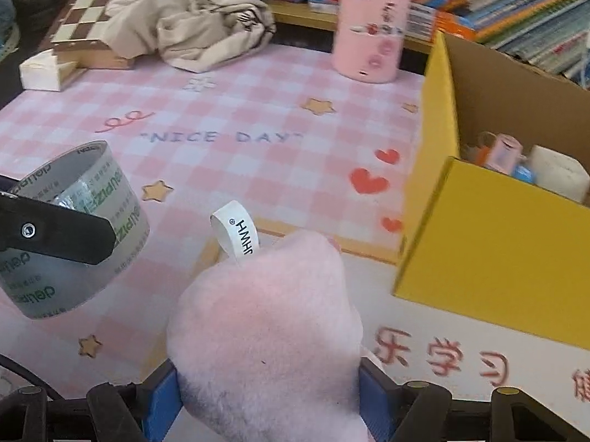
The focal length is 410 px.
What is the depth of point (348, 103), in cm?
42.9
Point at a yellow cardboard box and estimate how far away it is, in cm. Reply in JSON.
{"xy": [551, 253], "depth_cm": 19.5}
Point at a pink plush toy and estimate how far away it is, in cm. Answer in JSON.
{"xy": [269, 341], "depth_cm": 12.5}
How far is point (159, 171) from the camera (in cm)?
35.0
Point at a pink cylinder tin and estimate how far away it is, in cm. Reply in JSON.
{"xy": [372, 10], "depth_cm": 38.9}
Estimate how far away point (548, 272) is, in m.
0.206
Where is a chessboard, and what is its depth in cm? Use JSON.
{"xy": [88, 17], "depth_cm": 45.4}
